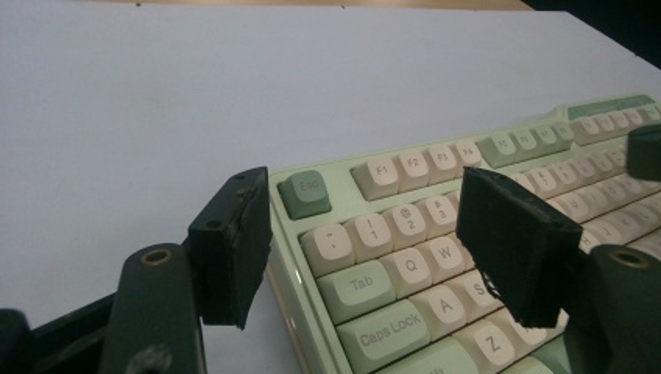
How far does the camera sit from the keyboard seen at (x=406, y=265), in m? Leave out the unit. 0.137
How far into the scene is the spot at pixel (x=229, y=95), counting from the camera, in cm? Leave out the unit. 23.3
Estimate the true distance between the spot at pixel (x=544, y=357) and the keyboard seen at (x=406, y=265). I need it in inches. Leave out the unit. 2.5
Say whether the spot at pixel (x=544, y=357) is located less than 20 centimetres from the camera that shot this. yes
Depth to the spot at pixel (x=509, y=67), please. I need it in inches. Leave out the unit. 13.8
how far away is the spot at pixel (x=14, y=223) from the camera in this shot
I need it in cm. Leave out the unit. 14.8
